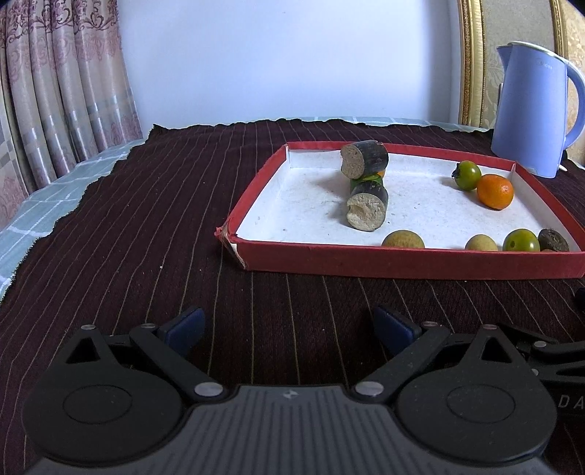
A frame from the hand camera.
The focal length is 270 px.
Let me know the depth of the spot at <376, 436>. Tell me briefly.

The estimated depth of the spot at <376, 436> from the camera is 1.7 in.

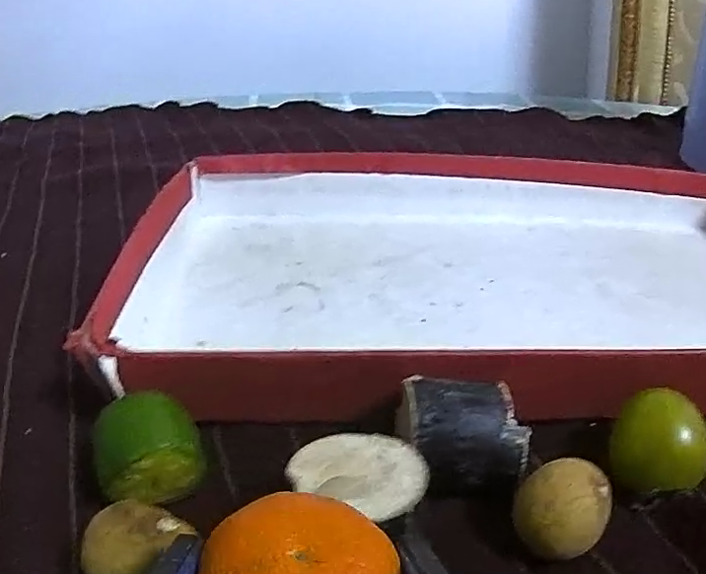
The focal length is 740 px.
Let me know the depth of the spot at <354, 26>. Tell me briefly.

The estimated depth of the spot at <354, 26> from the camera is 36.3 in.

